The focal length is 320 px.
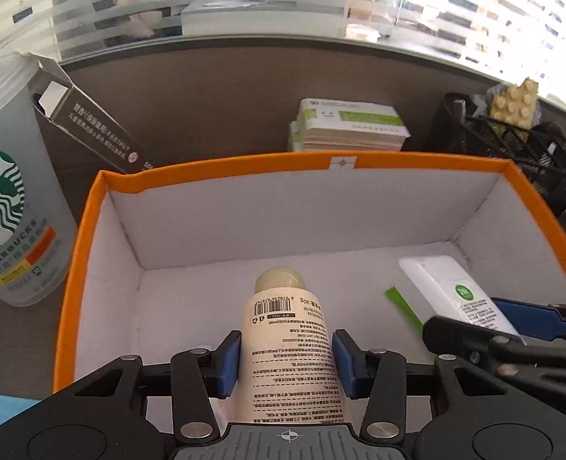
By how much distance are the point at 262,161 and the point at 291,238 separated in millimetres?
77

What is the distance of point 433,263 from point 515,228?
0.332ft

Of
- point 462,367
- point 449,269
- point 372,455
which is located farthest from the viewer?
point 449,269

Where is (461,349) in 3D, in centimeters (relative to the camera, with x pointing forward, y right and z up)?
(11.4, 7.7, -5.0)

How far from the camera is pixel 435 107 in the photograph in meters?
0.291

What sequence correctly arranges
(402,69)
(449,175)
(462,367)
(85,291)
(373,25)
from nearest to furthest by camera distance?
(462,367) → (85,291) → (449,175) → (373,25) → (402,69)

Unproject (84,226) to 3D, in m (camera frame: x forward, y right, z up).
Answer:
(0.135, -0.098, 0.004)

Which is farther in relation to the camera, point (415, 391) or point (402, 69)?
point (402, 69)

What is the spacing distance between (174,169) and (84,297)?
81 millimetres

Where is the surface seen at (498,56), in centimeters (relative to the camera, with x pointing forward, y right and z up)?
(24.4, 22.6, 19.3)

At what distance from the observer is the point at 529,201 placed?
18.1 cm

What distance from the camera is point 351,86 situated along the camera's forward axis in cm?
27.7

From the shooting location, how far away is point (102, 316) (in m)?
0.145

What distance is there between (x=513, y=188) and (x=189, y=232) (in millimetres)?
241

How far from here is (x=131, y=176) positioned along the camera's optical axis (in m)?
0.159

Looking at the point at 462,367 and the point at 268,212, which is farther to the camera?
the point at 268,212

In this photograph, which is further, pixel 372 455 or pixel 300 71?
pixel 300 71

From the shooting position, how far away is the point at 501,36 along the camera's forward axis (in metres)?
0.225

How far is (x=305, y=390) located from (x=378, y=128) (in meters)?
0.234

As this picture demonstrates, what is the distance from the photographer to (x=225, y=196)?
7.31 inches

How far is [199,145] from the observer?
318 millimetres

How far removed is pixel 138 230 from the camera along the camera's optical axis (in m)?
0.194

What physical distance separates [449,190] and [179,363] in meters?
0.212
